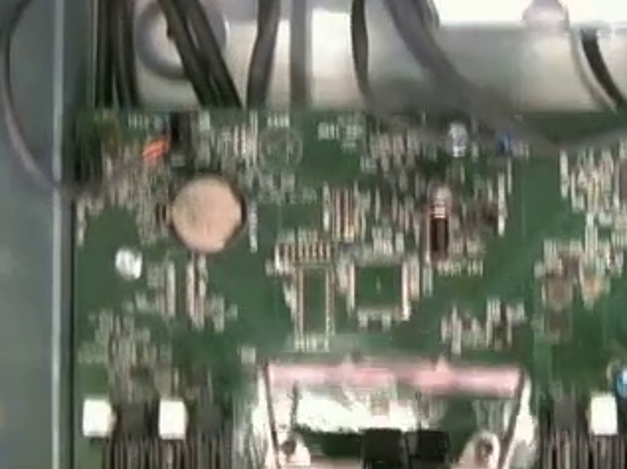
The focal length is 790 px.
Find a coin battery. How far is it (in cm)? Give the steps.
Pixel: (204, 212)
Opposite edges: (183, 242), (229, 180)
Size in pixels = sqrt((229 - 183)^2 + (242 - 180)^2) = 77 px
True size ≈ 2.2 cm
Depth = focal length * true size / size in pixels = 790 * 2.2 / 77 = 22.6 cm
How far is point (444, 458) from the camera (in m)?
0.141
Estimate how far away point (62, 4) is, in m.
0.222
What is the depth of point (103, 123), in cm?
22.7
